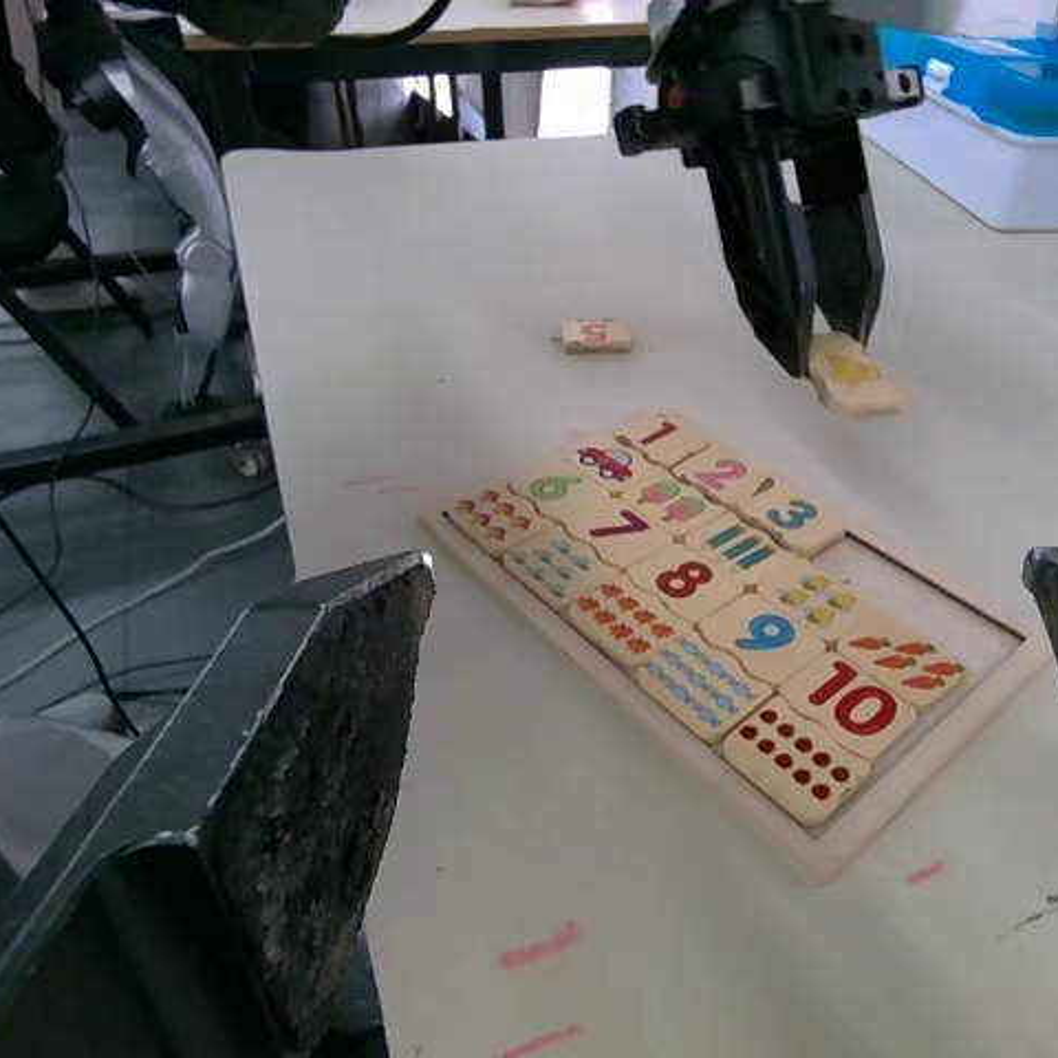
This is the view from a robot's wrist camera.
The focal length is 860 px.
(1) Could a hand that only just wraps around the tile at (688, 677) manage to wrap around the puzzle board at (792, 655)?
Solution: no
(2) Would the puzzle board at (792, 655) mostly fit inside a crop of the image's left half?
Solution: no
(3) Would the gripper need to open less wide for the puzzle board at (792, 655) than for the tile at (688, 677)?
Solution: no
